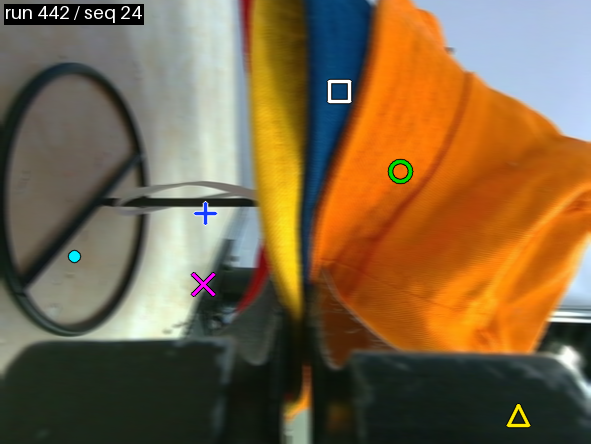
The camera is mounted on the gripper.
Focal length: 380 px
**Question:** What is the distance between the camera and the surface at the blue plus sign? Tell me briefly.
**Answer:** 0.484 m from the camera.

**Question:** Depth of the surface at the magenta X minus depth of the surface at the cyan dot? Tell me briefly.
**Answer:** 0.292 m behind.

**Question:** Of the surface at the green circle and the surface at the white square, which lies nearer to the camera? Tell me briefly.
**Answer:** the surface at the white square

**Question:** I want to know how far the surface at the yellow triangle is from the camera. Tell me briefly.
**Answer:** It's 0.030 m away.

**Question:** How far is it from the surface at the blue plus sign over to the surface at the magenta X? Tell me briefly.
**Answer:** Somewhere around 0.093 m.

